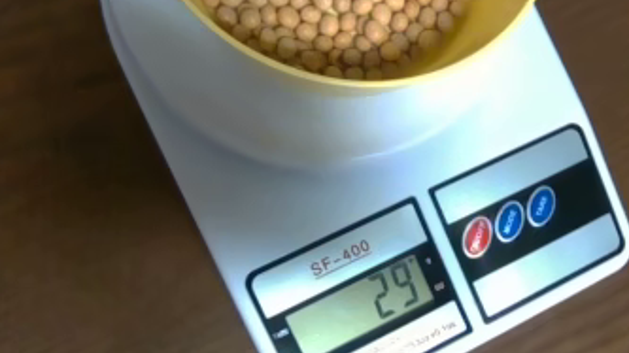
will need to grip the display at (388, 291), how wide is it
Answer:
0.019 m
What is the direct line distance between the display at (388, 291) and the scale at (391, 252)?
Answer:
0.015 m
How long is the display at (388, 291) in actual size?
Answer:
0.052 m
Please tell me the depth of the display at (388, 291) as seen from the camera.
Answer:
0.225 m
